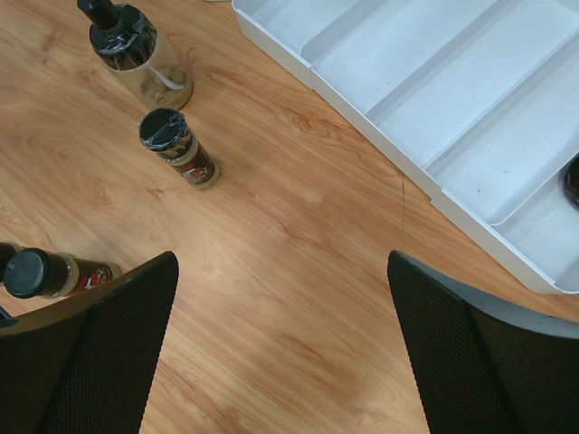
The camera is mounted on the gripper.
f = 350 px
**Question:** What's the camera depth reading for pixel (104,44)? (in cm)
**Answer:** 31.7 centimeters

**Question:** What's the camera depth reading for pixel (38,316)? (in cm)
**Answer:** 8.1 centimeters

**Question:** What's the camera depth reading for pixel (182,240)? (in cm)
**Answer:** 37.8 centimeters

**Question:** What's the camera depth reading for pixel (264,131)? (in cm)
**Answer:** 39.7 centimeters

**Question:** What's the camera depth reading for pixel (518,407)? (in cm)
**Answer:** 6.9 centimeters

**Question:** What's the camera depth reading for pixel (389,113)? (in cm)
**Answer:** 37.7 centimeters

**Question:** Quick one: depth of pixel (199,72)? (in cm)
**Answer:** 42.8 centimeters

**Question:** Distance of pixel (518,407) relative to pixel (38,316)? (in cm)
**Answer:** 10.6 centimeters

